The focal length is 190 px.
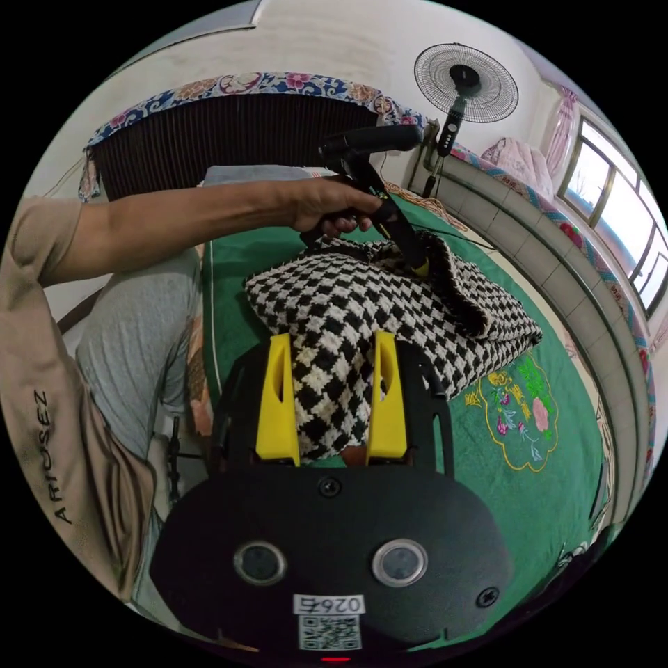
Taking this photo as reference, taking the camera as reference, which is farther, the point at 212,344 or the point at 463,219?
the point at 463,219

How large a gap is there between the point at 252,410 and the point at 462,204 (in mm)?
1535

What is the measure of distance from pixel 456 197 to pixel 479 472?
4.895ft

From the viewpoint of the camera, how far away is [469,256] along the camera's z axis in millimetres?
455

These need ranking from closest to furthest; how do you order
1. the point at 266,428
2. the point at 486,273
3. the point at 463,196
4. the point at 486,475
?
1. the point at 266,428
2. the point at 486,475
3. the point at 486,273
4. the point at 463,196

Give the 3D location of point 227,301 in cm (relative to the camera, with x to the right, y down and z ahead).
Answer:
(-14.9, -5.1, 24.4)

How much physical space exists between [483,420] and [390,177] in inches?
59.21

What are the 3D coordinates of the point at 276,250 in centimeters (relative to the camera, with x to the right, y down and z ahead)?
(-10.7, -16.0, 32.8)

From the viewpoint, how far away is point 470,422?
0.710 ft

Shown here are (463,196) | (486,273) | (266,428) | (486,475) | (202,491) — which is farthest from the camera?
(463,196)

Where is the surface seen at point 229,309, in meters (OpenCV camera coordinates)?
(-0.141, -0.039, 0.237)

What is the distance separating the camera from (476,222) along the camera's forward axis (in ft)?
3.034

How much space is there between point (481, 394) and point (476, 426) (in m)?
0.055

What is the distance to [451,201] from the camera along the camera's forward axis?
3.246 ft

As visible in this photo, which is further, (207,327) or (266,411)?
(207,327)

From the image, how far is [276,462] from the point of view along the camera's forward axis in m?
0.060

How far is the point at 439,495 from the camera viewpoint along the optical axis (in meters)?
0.040

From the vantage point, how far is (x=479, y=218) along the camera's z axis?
898mm

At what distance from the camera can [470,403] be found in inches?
9.19

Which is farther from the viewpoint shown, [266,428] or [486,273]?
[486,273]

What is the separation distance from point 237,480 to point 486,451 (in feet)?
0.990

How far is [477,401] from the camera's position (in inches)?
9.33

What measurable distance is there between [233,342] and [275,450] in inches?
7.23
